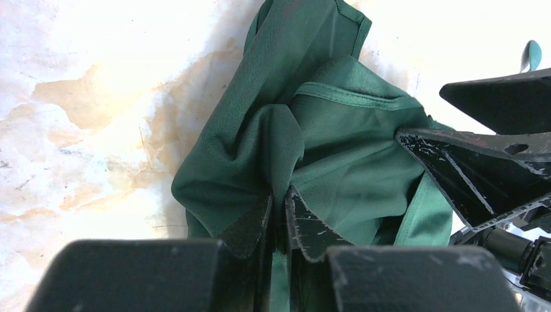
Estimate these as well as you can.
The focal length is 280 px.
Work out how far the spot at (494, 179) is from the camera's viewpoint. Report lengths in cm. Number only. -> 16
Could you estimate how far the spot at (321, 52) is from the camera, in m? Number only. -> 0.20
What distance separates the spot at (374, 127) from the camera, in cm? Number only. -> 19
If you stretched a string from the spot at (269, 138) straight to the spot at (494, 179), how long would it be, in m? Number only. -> 0.13
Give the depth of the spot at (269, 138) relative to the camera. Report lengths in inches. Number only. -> 6
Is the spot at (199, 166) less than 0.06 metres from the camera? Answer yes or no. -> No
